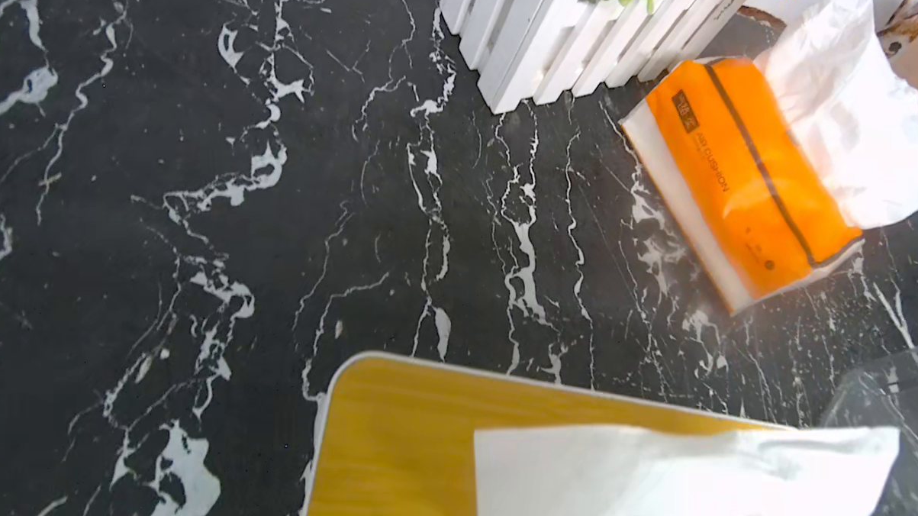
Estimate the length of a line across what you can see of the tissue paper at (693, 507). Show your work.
Actual size ≈ 11.3 cm
Endpoints: (477, 506), (873, 509)
Size in the image = sqrt((873 - 477)^2 + (509 - 506)^2) = 396 px
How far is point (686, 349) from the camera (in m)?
0.341
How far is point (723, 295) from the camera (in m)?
0.357
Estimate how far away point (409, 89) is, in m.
0.328
